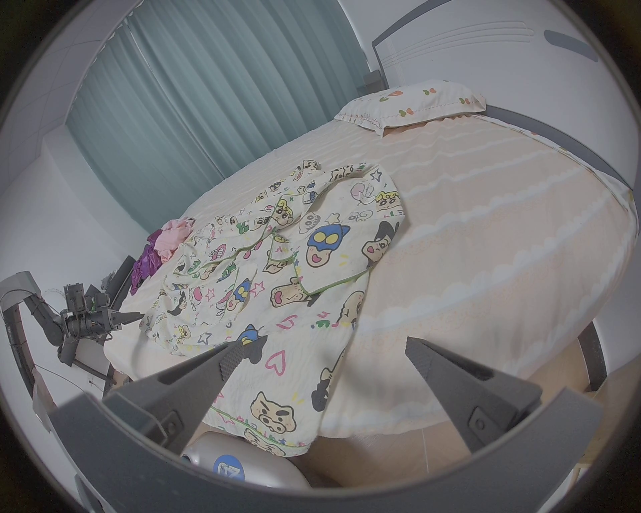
dist pixel (353, 226) to pixel (221, 161)?
[1] 1271 millimeters [2] 1817 millimeters
[2]
Range to pixel (184, 129)?
[1] 640 millimeters [2] 1120 millimeters [3] 1961 millimeters
[2]
What is the depth value of pixel (221, 161)?
[1] 1401 millimeters [2] 301 millimeters [3] 649 millimeters [4] 3024 millimeters
[1]
Which object, pixel (291, 106) or pixel (353, 226), has more distance to the camera?
[1] pixel (353, 226) [2] pixel (291, 106)
[2]
